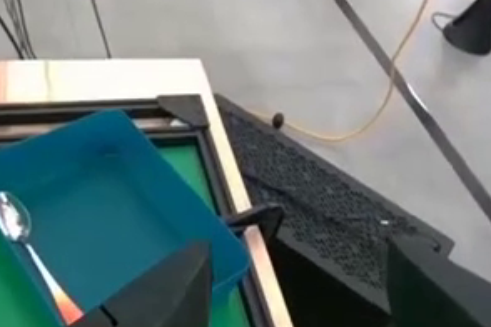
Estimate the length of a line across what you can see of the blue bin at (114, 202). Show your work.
Physical span ≈ 18.5 cm
Edge pixels: (26, 274), (181, 176)
Apparent span = sqrt((181 - 26)^2 + (274 - 176)^2) = 183 px
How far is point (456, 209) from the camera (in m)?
1.966
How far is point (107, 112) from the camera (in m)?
0.635
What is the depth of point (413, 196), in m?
1.967
